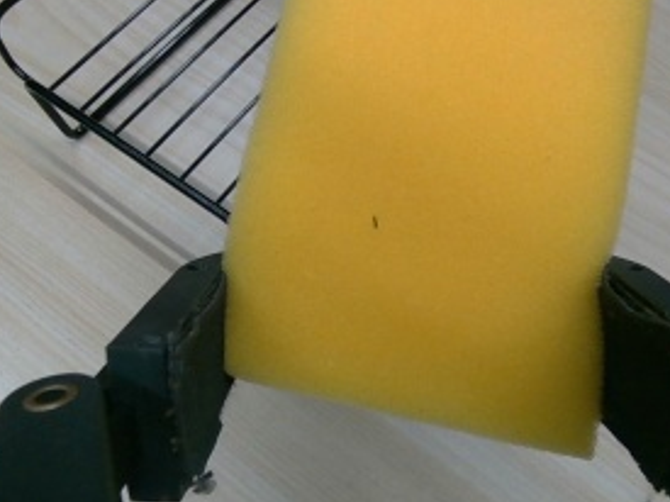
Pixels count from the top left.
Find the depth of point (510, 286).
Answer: 0.088 m
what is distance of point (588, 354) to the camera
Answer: 0.088 m
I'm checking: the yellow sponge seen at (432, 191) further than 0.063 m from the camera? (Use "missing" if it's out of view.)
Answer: Yep
